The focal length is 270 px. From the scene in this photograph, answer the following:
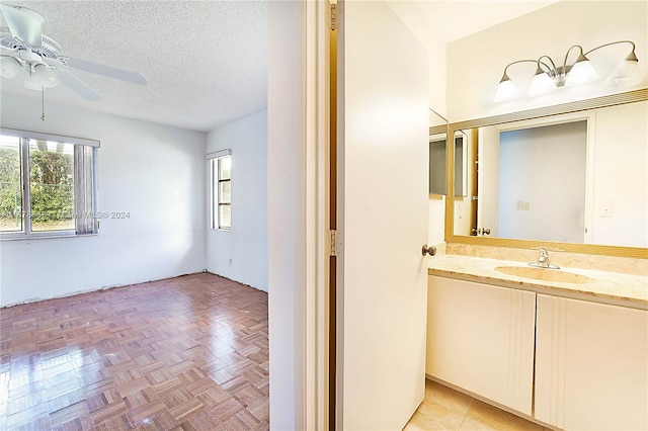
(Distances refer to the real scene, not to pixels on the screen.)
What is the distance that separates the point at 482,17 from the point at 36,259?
5103mm

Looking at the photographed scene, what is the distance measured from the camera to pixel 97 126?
3.65m

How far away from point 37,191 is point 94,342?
87.1 inches

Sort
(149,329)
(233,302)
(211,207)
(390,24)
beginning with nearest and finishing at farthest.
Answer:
(390,24)
(149,329)
(233,302)
(211,207)

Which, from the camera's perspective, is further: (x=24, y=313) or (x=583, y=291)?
(x=24, y=313)

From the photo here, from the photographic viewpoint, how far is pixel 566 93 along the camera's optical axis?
5.49ft

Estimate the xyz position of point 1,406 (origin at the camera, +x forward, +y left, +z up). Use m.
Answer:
(1.61, 1.90, -1.13)

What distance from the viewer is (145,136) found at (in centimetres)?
407

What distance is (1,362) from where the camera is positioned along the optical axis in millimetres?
2064

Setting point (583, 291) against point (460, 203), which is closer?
point (583, 291)

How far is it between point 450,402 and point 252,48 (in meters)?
2.82

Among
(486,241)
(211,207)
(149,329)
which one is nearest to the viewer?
(486,241)

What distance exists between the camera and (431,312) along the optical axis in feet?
5.49

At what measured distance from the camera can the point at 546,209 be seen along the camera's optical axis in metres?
1.78

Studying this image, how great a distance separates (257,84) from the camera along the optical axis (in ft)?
9.34

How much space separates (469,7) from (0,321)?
4.94 metres

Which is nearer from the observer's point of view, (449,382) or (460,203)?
(449,382)

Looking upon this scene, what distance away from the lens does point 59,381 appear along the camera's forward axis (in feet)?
6.03

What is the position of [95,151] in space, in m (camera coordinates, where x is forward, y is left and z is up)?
(3.67, 3.08, 0.87)

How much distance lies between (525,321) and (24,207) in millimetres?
4933

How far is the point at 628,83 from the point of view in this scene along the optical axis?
1.47 meters

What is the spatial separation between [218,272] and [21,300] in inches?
88.4

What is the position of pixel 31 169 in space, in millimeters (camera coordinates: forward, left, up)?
(3262, 3498, 552)
